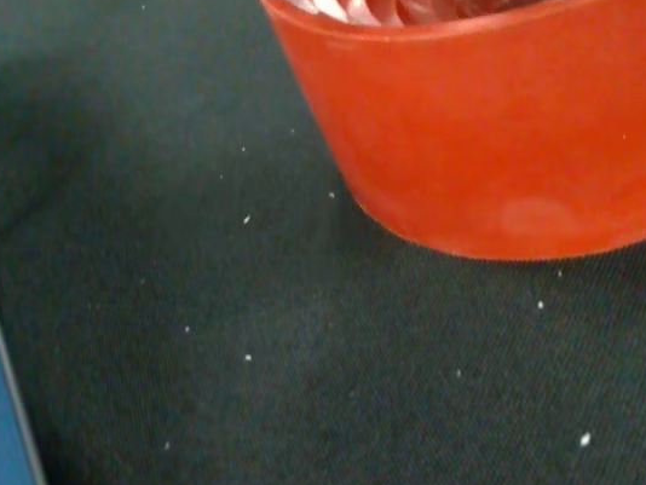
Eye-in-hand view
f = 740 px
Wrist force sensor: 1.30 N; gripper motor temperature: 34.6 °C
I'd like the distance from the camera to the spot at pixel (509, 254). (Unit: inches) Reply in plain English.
Along the camera's viewing axis, the spot at pixel (509, 254) is 5.2 inches out.
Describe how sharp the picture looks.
The picture is somewhat soft and blurry, with little fine detail.
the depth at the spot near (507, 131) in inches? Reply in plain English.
Judging by eye, the spot near (507, 131) is 4.3 inches from the camera.
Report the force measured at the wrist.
1.30 N
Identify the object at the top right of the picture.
A red-orange container, like a cup or bowl
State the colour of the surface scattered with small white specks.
The surface is a very dark grey-green, close to black.
